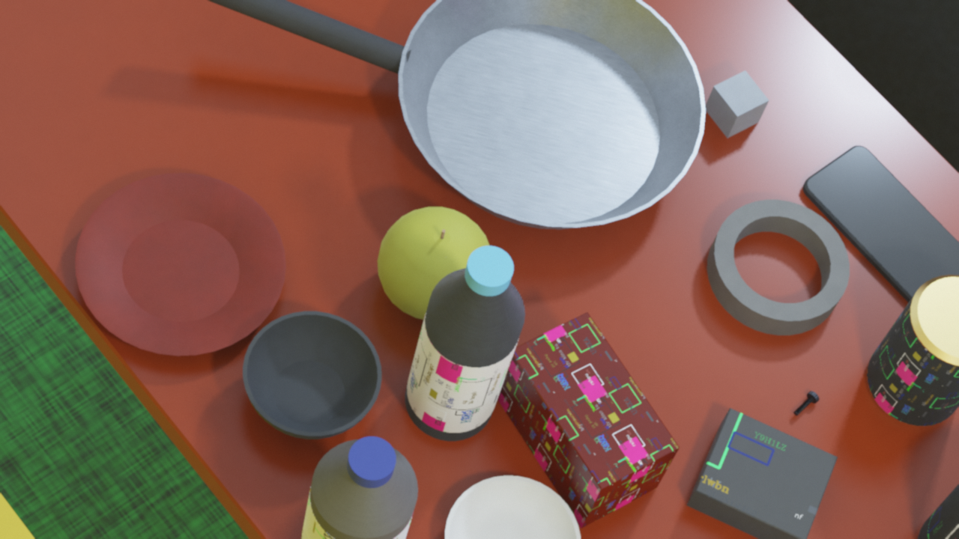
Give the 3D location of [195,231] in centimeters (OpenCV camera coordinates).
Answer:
(-21.1, -2.8, 153.5)

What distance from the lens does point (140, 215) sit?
1.528 m

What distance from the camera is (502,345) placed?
1.366 metres

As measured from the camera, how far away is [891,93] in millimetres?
1940

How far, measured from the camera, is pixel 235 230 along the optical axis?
1.535 meters

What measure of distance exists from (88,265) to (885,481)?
23.77 inches

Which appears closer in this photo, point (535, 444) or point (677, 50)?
point (535, 444)

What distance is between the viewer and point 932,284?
147.9 cm

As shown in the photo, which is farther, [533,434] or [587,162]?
[587,162]

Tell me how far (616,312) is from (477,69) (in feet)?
0.767

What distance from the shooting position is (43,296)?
8.253ft

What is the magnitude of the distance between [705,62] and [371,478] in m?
0.553

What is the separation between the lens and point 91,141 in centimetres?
156.3

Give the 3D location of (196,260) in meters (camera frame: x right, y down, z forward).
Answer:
(-0.209, -0.007, 1.523)

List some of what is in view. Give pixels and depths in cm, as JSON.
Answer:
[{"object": "pan", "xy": [535, 100], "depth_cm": 163.5}, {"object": "bolt", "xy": [811, 399], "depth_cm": 153.8}]

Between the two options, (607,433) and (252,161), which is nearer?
(607,433)

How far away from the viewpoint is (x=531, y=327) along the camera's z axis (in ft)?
5.056

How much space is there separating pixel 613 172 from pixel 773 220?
129 millimetres
